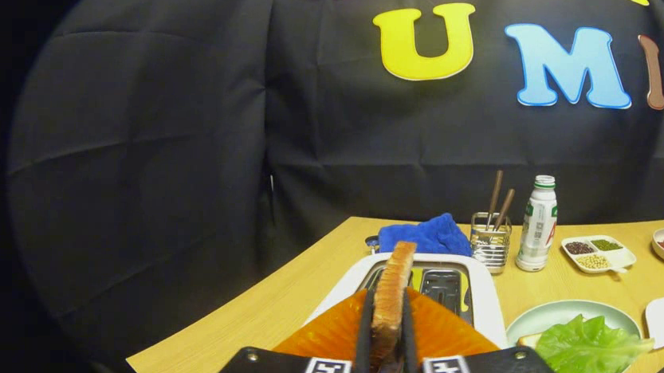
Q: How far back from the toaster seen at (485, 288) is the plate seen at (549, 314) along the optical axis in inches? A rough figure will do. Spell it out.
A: three inches
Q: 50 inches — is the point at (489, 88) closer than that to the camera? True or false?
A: true
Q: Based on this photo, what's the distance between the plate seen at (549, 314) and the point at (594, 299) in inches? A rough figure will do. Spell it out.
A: five inches
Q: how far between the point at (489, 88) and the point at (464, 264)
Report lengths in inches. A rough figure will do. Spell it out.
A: twenty-four inches
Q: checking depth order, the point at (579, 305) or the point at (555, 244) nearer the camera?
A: the point at (579, 305)
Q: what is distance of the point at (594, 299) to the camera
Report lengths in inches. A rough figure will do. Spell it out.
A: nine inches
